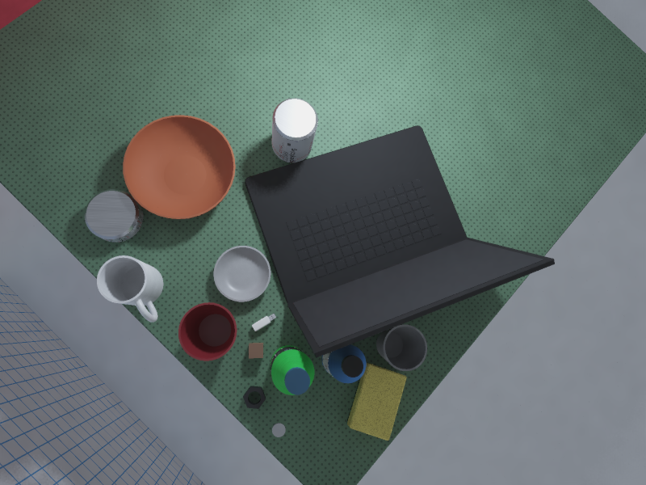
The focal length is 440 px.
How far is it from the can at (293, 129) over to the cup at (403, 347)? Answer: 41.5 centimetres
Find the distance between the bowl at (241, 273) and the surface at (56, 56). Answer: 51.5 centimetres
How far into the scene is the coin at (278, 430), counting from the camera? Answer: 72.2 centimetres
